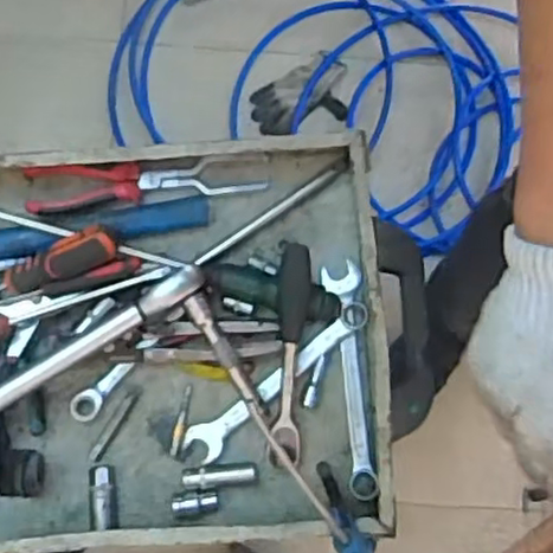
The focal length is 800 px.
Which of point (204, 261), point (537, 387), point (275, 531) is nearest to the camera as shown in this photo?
point (537, 387)

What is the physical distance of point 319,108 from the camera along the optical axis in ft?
4.801

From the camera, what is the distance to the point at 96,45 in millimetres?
1492

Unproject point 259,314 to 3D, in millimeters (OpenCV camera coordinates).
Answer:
(-15, 34, 724)

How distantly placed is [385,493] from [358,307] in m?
0.161

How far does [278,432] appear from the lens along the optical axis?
70.5 centimetres

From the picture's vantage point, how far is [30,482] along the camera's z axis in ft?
2.237

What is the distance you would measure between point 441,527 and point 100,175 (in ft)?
3.156

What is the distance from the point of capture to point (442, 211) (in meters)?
1.455

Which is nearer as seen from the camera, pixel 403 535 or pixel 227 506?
pixel 227 506

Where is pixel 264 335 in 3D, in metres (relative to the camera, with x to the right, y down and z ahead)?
(-0.011, 0.052, 0.715)

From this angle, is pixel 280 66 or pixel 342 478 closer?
pixel 342 478

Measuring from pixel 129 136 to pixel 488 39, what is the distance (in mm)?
694

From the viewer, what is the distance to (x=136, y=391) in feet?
2.375

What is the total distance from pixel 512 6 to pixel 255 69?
19.75 inches

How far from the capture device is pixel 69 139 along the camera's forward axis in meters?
1.430

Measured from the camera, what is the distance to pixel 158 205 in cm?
73.2

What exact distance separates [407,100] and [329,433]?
90.9 centimetres

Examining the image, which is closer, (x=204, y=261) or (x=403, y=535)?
(x=204, y=261)

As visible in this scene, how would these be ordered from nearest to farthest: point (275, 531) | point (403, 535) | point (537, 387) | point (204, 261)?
point (537, 387)
point (275, 531)
point (204, 261)
point (403, 535)

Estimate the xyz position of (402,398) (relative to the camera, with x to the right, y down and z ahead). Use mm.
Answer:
(106, 102, 680)

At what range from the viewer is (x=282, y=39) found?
1.482 m

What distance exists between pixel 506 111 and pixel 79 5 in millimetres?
826
